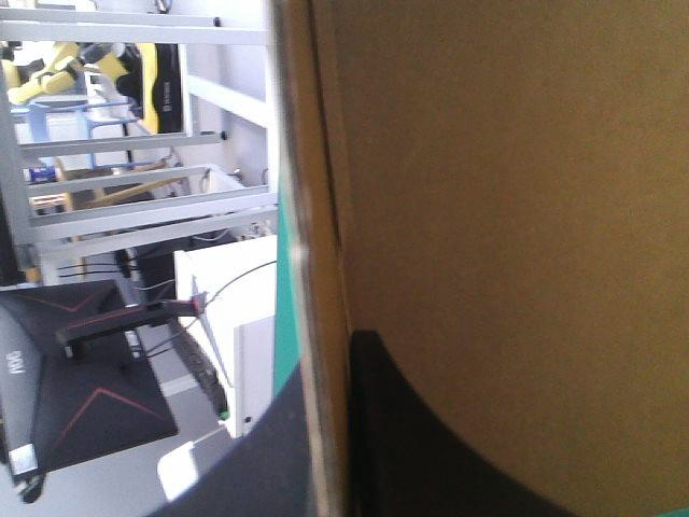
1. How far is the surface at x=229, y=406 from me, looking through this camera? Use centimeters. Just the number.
152.9
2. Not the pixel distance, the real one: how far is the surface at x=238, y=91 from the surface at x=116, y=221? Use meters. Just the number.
1.069
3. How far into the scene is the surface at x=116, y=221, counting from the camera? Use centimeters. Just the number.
152.7
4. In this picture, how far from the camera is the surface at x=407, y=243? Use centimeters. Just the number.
15.2
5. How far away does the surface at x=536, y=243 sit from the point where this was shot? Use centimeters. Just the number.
15.6
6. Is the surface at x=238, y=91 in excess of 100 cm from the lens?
Yes.
